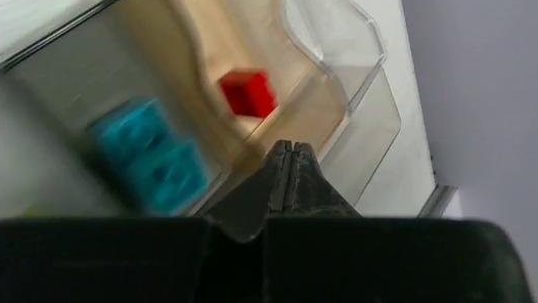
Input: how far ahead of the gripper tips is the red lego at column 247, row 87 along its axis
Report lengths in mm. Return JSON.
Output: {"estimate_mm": 102}
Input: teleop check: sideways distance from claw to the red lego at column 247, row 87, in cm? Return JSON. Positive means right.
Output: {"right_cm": -3.7}
